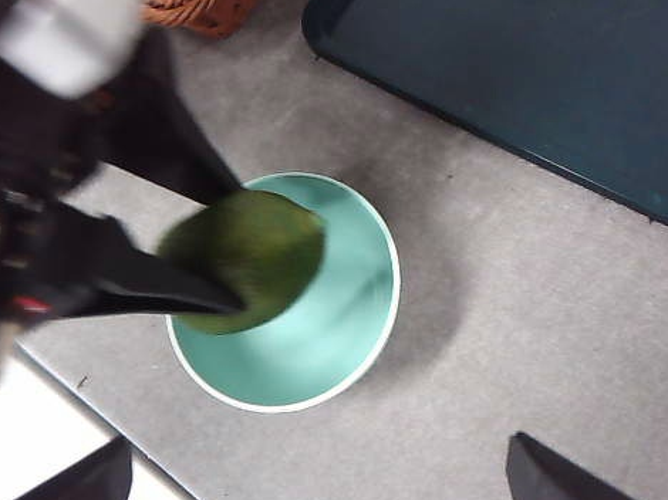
Judging by the camera view, is the dark tray at (616, 73) farther away than 600 mm from the gripper's fingertips, straight-line? no
Would the teal bowl at (294, 361) be too far for the gripper if its fingertips can move just 300 mm? no
